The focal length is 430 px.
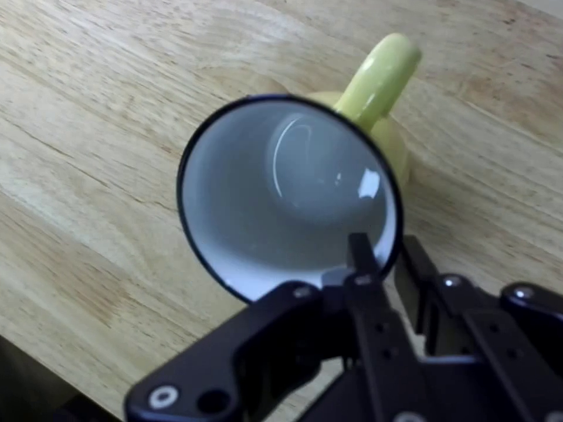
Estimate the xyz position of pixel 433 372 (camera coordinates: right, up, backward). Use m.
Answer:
(0.033, -0.035, -0.090)

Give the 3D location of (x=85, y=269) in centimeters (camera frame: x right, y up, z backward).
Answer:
(-14.7, -4.4, -33.3)

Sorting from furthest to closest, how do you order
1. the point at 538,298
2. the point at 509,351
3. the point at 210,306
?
the point at 210,306, the point at 538,298, the point at 509,351

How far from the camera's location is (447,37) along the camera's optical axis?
221mm

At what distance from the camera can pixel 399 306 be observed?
24.2 centimetres

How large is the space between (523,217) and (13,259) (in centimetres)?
37.0

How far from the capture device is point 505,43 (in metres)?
0.212

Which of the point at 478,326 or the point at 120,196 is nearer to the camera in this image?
the point at 478,326

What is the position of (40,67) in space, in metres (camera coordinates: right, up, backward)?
(-0.168, 0.100, -0.312)

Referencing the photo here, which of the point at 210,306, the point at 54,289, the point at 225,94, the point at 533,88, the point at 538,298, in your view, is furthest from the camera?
the point at 54,289

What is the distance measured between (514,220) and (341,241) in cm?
10.0

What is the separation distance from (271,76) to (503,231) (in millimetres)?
159

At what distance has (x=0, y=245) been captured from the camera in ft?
1.175

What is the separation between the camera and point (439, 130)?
23.0cm

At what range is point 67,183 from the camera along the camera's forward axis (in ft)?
1.060

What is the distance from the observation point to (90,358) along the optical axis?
34.9 centimetres

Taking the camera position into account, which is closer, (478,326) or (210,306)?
(478,326)

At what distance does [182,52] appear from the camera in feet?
0.898

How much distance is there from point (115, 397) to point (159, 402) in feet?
1.004

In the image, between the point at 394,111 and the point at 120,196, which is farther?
the point at 120,196

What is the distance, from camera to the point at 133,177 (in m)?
0.303

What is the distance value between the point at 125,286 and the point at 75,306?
53mm

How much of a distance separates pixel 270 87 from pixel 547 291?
0.189 meters
